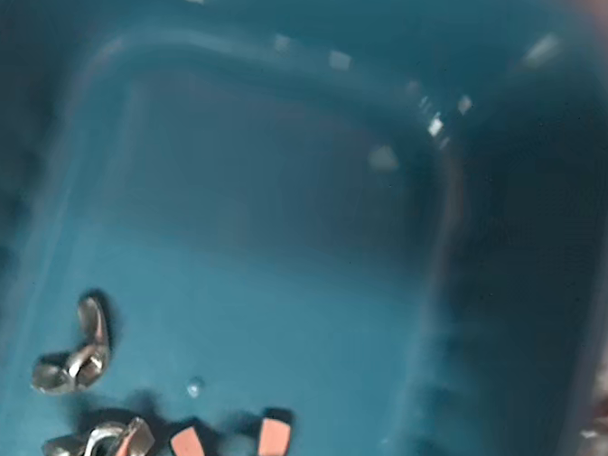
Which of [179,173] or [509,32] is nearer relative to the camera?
[509,32]

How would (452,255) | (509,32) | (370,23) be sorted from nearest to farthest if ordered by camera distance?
(509,32) → (370,23) → (452,255)

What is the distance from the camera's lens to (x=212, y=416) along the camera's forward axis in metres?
0.205

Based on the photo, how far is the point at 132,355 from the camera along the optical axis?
0.201m

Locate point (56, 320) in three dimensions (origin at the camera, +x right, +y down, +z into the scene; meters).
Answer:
(-0.084, 0.029, 0.193)

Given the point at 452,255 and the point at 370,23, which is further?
the point at 452,255

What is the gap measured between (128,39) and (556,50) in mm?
124

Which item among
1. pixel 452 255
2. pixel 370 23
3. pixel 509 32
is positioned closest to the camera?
pixel 509 32

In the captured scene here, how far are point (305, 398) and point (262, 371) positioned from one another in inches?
0.65

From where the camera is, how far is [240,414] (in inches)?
8.11

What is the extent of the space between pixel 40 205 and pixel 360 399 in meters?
0.124

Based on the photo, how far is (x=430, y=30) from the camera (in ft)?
0.628

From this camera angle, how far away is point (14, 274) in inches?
7.40

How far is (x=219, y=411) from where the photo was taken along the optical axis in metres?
0.205

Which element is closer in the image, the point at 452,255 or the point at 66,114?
the point at 66,114

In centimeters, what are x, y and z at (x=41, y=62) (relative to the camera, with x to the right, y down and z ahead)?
(-8.1, -4.8, 17.6)

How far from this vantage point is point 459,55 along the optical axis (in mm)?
196

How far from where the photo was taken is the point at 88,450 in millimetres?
190

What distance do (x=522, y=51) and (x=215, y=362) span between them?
12.3cm

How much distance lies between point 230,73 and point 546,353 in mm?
124

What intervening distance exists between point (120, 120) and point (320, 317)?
9.3cm

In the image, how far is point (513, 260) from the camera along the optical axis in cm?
19.2

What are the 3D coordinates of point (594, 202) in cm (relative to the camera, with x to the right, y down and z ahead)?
(6.5, -0.5, 16.5)
